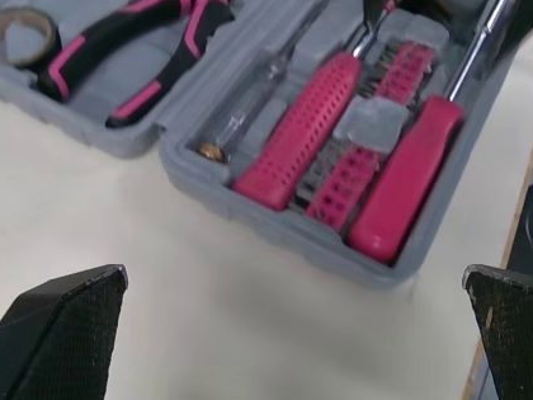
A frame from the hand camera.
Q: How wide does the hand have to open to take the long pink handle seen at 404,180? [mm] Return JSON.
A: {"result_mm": 21}
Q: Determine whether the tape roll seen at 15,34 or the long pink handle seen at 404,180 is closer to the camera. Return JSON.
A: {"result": "long pink handle"}
